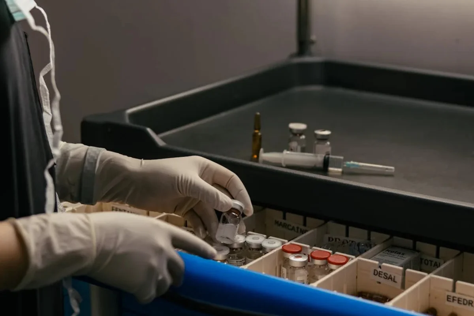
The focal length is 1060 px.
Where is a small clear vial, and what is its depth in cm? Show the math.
Pixel: (230, 223)
Edge pixels: (222, 243), (239, 201)
Size in pixels = √((239 − 222)² + (243 − 201)²) = 45 px
Actual size ≈ 5.1 cm
Distance from the camera = focal length × actual size ÷ size in pixels = 1060 × 5.1 ÷ 45 = 120.1 cm
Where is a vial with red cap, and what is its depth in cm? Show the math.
Pixel: (286, 256)
Edge pixels: (281, 277), (293, 243)
Size in pixels = √((293 − 281)² + (277 − 243)²) = 36 px
Actual size ≈ 3.9 cm
Distance from the camera = focal length × actual size ÷ size in pixels = 1060 × 3.9 ÷ 36 = 114.8 cm
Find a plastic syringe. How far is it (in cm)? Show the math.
Pixel: (323, 162)
Edge pixels: (260, 155), (394, 171)
Size in pixels = √((394 − 260)² + (171 − 155)²) = 135 px
Actual size ≈ 17.3 cm
Distance from the camera = focal length × actual size ÷ size in pixels = 1060 × 17.3 ÷ 135 = 135.8 cm
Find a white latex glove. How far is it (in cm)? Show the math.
Pixel: (106, 250)
Edge pixels: (25, 244), (211, 257)
Size in pixels = √((211 − 25)² + (257 − 244)²) = 186 px
Actual size ≈ 18.2 cm
Distance from the camera = focal length × actual size ÷ size in pixels = 1060 × 18.2 ÷ 186 = 103.7 cm
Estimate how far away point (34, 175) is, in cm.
109.3
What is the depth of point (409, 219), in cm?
117.8
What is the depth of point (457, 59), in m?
1.758
